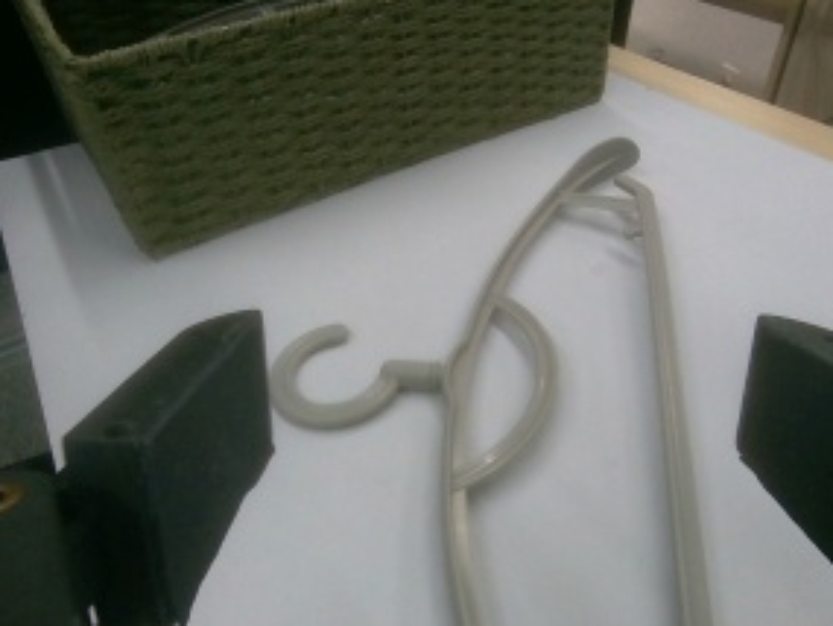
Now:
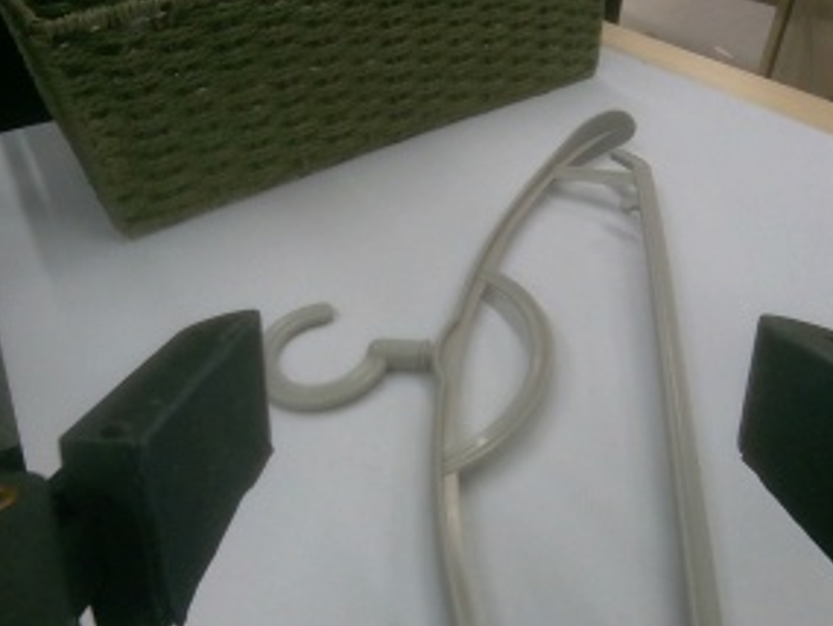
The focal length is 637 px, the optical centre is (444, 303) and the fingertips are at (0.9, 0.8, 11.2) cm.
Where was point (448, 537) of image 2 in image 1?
[456, 551]
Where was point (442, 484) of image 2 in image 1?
[451, 500]
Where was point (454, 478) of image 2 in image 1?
[462, 495]
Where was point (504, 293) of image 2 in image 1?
[511, 317]
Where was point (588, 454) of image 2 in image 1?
[590, 472]
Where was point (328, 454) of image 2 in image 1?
[342, 471]
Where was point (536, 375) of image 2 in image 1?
[541, 396]
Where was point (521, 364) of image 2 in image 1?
[527, 385]
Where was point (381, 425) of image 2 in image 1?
[393, 443]
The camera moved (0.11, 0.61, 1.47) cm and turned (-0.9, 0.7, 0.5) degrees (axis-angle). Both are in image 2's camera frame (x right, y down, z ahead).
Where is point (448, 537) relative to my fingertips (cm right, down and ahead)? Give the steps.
Match in image 1: (456, 551)
Lens distortion: small
With the camera's turn undone = (456, 551) rotated by (0.9, -0.7, -0.5) degrees = (450, 539)
Parallax in x = 450 - 448 = 2 px, too small to triangulate
Depth ≈ 21.4 cm
Right of the camera = (x - centre x) * depth / focal length = (448 - 444) * 21.4 / 637 = 0.1 cm
Down from the camera = (y - centre y) * depth / focal length = (537 - 303) * 21.4 / 637 = 7.9 cm
From the fingertips = (right, down, depth) - fingertips = (0.1, 7.9, 21.4) - (0.9, 0.8, 11.2) = (-0.8, 7.1, 10.2) cm
Would closing now pinch that exact spot? no
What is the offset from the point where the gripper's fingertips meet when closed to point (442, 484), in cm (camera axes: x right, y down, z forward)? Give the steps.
Match in image 1: (451, 500)
Lens distortion: small
With the camera's turn undone = (451, 500) rotated by (0.9, -0.7, -0.5) degrees = (445, 489)
Parallax in y = 489 - 484 = 5 px, too small to triangulate
Depth ≈ 22.9 cm
Right of the camera = (x - centre x) * depth / focal length = (442 - 444) * 22.9 / 637 = -0.1 cm
Down from the camera = (y - centre y) * depth / focal length = (484 - 303) * 22.9 / 637 = 6.5 cm
From the fingertips = (right, down, depth) - fingertips = (-0.1, 6.5, 22.9) - (0.9, 0.8, 11.2) = (-1.0, 5.7, 11.7) cm
Would closing now pinch that exact spot? no
